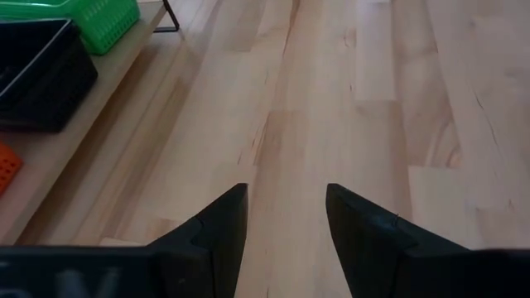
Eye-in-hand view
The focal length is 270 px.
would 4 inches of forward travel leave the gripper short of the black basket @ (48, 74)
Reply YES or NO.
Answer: YES
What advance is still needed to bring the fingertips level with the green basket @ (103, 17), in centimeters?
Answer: 25 centimeters
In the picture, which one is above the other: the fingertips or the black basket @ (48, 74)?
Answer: the black basket @ (48, 74)
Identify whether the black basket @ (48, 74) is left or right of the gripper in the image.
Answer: left
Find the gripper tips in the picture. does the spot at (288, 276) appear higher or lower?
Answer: lower
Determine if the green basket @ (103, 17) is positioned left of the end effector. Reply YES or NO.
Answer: YES
